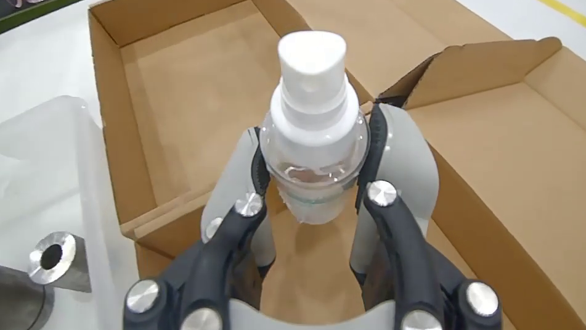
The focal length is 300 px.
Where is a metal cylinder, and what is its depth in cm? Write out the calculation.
Location: (56, 262)
Opposite edges: (57, 287), (66, 231)
Size in pixels = √((66 - 57)² + (287 - 231)²) = 57 px
Physical size ≈ 4.0 cm
Depth = focal length × physical size / size in pixels = 300 × 4.0 / 57 = 21.1 cm
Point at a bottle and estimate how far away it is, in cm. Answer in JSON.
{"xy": [314, 128], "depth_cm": 8.7}
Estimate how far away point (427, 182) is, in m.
0.098
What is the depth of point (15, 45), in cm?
44.1
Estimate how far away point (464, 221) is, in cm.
21.8
